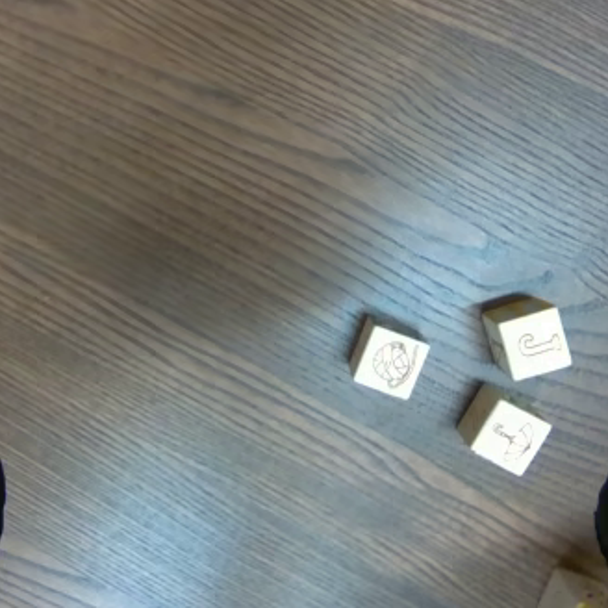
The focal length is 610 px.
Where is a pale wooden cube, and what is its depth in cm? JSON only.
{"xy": [503, 430], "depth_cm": 29.7}
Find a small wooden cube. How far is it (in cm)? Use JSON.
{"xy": [388, 358], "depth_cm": 29.5}
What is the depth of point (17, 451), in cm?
34.3
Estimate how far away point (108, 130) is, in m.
0.32
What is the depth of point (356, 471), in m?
0.33
